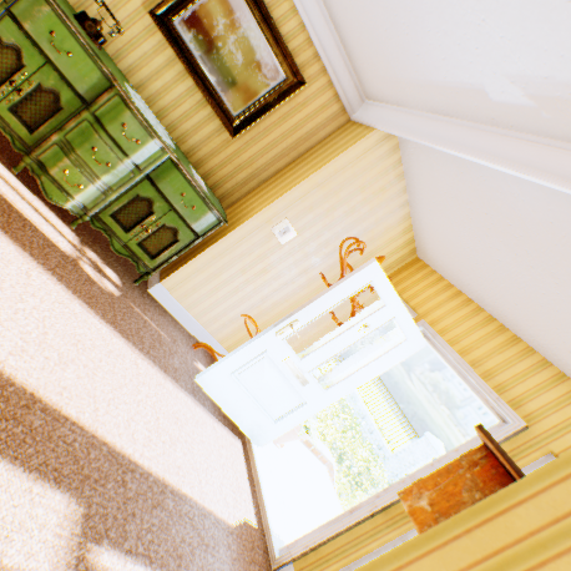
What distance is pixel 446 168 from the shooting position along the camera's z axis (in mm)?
3636

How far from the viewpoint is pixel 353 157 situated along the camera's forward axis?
13.9ft

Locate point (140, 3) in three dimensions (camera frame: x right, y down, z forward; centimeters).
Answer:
(-138, -267, 363)

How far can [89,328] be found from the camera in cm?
294

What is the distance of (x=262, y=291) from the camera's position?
4.76 meters

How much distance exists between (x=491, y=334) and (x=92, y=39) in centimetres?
438

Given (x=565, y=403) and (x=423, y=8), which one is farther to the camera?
(x=565, y=403)

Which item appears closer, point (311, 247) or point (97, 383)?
point (97, 383)

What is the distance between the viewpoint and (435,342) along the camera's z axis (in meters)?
4.07

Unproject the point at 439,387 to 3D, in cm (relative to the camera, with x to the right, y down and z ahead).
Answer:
(2624, 1744, 7119)

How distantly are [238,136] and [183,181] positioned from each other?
3.58ft

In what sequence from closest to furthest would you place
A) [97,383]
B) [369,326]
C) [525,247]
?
1. [97,383]
2. [525,247]
3. [369,326]

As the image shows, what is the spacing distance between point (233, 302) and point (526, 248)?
2.95 metres

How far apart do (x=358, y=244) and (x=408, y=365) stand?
74.5m

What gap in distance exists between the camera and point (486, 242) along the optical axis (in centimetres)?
354

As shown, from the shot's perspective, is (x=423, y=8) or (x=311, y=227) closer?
(x=423, y=8)

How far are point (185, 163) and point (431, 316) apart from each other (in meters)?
2.98

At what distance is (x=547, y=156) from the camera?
241cm

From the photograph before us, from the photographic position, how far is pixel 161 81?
3.99 metres

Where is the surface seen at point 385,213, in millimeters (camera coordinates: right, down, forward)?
(1137, -830, 4675)

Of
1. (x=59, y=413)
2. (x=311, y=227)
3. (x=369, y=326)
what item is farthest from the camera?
(x=311, y=227)

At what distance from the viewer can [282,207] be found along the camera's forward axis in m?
4.30

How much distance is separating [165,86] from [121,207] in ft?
4.51
